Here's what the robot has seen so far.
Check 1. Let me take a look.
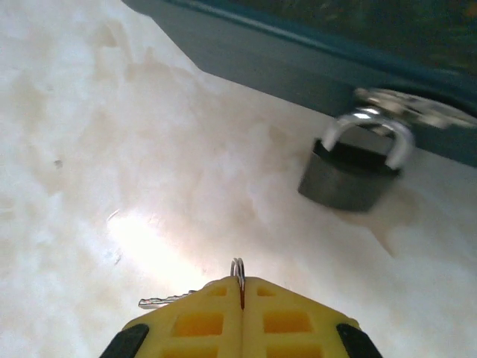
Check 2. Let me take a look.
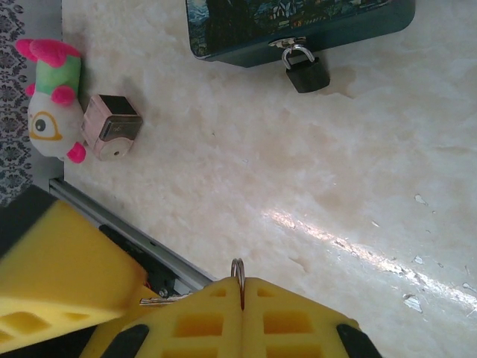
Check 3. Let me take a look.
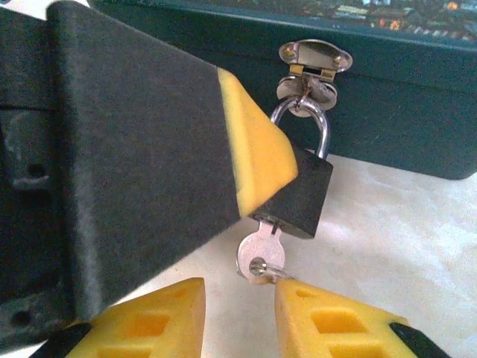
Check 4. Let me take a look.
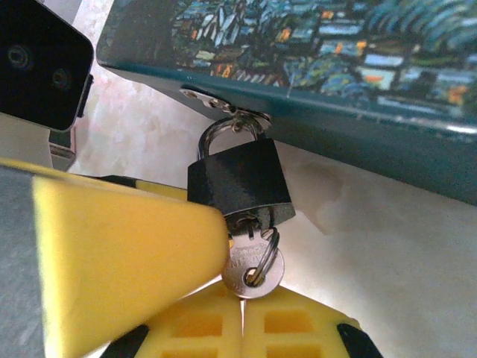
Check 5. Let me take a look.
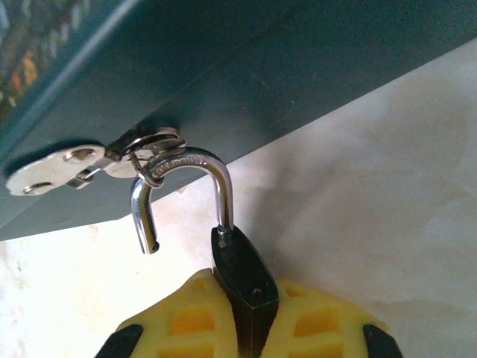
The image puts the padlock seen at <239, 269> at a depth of 8.3 cm.
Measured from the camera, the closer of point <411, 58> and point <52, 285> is point <411, 58>.
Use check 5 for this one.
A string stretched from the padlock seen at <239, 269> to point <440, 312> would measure 5.4 cm.
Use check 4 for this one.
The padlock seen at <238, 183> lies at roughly 8.7 cm from the camera.
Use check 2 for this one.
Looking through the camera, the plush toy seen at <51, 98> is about 46.8 cm away.
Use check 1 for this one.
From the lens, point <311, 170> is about 11.2 cm away.
